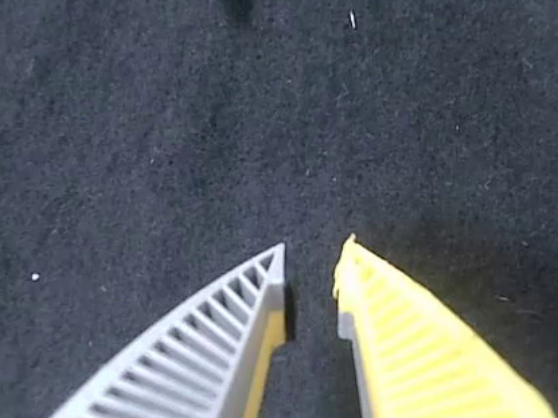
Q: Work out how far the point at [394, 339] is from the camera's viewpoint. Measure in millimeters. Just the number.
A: 109
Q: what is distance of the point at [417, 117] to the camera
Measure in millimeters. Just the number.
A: 157
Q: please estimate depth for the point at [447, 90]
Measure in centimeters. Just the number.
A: 15.7
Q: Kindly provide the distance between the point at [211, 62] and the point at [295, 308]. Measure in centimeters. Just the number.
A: 7.4
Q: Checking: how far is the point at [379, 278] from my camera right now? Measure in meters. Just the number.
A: 0.126
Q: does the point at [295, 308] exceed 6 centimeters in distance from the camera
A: yes
